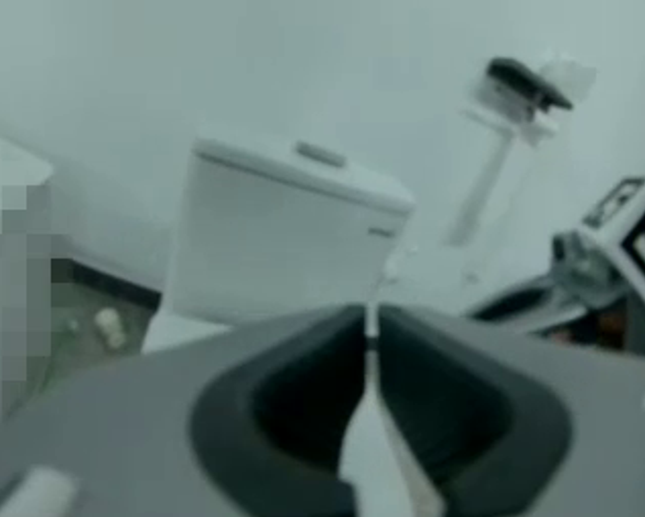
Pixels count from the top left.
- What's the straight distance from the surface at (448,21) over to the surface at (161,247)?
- 101.9 centimetres
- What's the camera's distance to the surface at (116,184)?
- 76.3 centimetres
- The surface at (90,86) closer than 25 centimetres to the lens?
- no
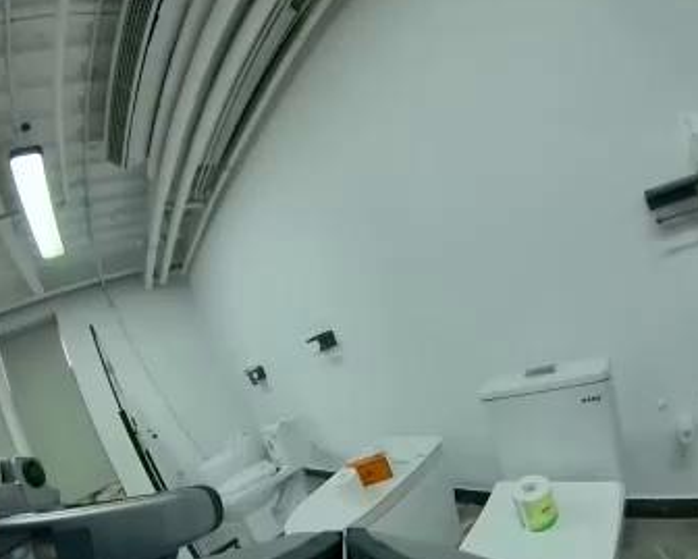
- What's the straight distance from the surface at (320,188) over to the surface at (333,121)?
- 34.4 centimetres
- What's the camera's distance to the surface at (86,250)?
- 263.7 centimetres
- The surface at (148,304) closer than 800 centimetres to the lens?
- yes
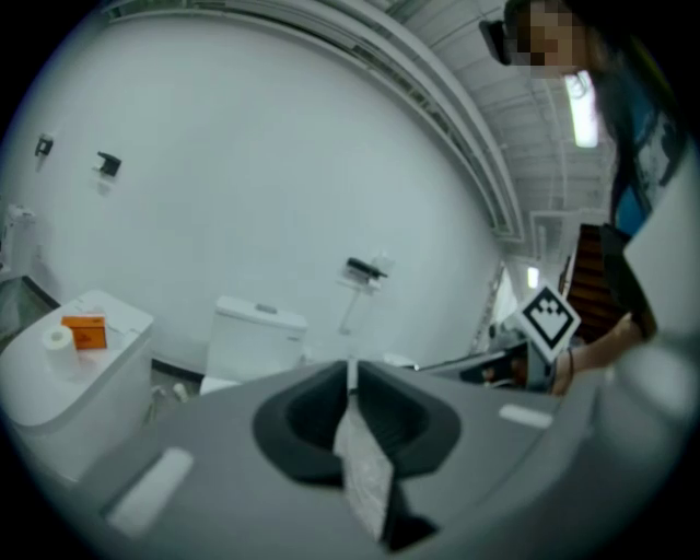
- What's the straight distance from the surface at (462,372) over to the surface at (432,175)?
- 174.1 centimetres
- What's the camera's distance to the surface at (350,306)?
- 115.1 centimetres
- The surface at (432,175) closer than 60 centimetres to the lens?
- no
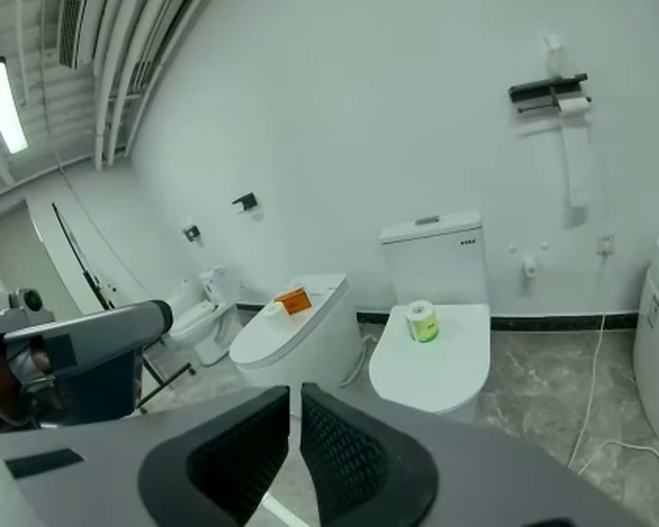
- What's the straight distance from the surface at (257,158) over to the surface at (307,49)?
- 73.9 centimetres
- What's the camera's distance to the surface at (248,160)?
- 149.7 centimetres
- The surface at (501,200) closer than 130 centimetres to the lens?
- yes
